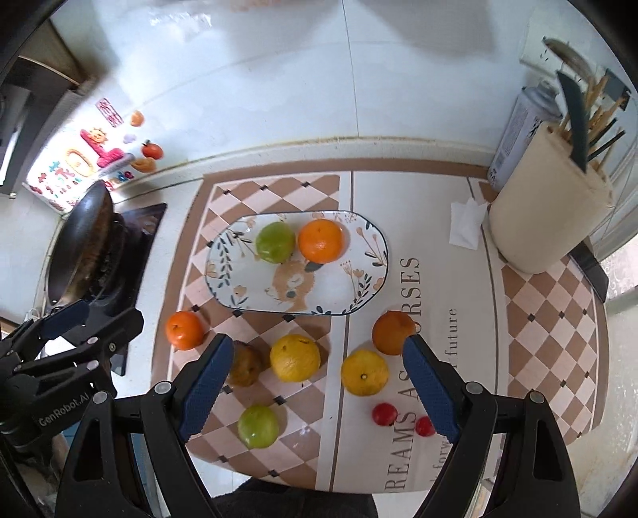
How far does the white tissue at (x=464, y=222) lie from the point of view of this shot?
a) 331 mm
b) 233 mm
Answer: a
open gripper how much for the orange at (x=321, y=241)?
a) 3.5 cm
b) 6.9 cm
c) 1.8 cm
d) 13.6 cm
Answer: b
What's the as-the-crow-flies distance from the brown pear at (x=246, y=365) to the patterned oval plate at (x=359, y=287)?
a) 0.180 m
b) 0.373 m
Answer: a
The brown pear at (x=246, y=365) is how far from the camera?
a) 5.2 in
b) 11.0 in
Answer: b
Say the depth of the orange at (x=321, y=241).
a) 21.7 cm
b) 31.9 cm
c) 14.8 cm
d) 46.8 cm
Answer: b
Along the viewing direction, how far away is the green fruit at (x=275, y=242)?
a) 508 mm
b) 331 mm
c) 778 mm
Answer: b
